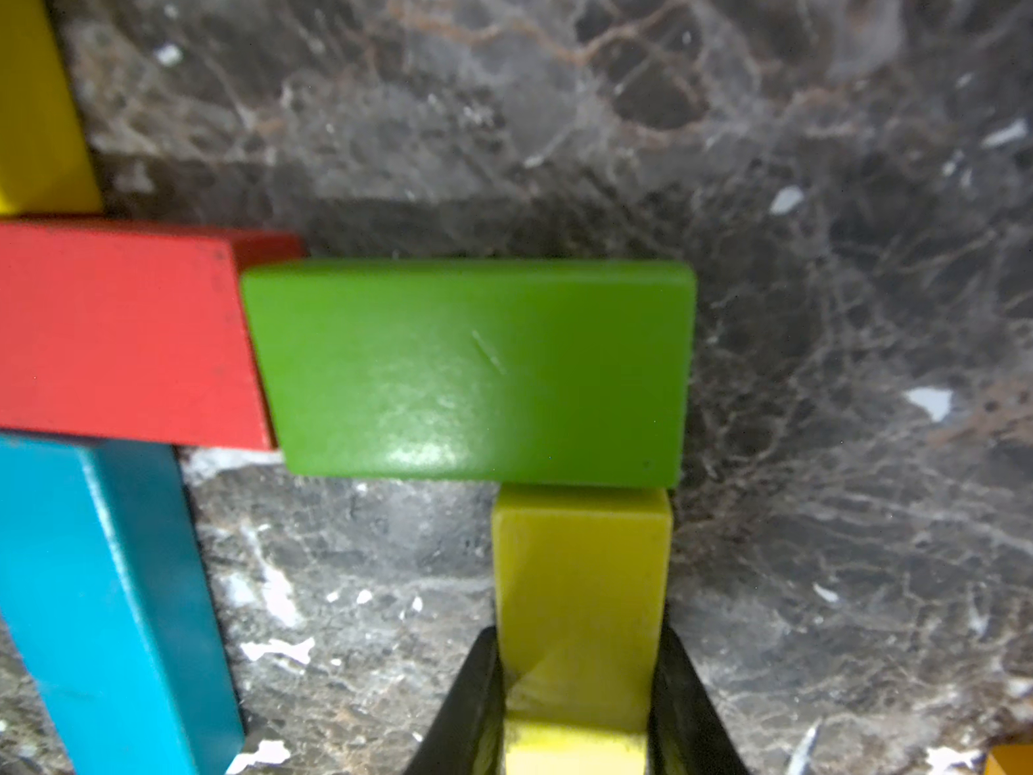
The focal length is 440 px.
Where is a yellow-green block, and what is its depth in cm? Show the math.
Location: (581, 543)
Edges: (497, 606), (662, 611)
Span in the image = √((662 - 497)² + (611 - 606)²) = 165 px
True span ≈ 2.8 cm
Depth = focal length × true span / span in the image = 440 × 2.8 / 165 = 7.5 cm
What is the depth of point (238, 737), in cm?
11.1
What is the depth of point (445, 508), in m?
0.088
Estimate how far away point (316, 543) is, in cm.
9.3
